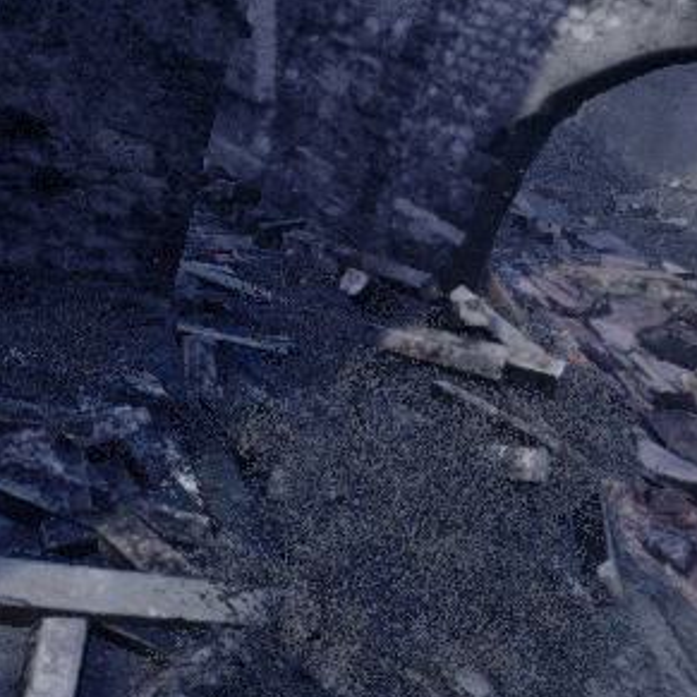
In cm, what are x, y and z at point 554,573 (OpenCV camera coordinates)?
(105, 115, 419)

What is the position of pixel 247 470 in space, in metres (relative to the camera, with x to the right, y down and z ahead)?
(-0.56, 0.64, 4.19)

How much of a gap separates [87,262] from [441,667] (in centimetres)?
320

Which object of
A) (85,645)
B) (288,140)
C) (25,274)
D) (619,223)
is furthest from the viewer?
(619,223)

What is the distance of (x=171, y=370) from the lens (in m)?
4.44

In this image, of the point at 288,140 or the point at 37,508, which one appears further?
the point at 288,140

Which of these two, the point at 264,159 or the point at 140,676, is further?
the point at 264,159

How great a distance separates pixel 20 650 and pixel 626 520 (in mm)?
3927

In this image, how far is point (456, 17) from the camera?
19.5ft

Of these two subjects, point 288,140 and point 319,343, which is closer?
point 319,343

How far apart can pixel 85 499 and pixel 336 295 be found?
3.07 m

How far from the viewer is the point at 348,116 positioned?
6.72 metres

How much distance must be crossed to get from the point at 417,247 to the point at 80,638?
440cm

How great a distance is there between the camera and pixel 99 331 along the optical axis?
450cm

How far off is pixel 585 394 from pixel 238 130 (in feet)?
13.4

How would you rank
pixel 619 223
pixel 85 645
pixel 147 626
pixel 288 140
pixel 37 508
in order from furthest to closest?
pixel 619 223 > pixel 288 140 > pixel 37 508 > pixel 147 626 > pixel 85 645

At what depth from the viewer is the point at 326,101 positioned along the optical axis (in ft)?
22.4

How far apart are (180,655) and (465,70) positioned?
15.5 ft

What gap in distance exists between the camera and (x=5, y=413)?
3748 mm

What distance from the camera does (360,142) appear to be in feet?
22.0

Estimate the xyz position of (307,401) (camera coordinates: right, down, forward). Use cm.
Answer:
(-28, 31, 486)

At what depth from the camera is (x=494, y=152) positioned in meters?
6.00

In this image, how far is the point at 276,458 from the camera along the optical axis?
411 centimetres
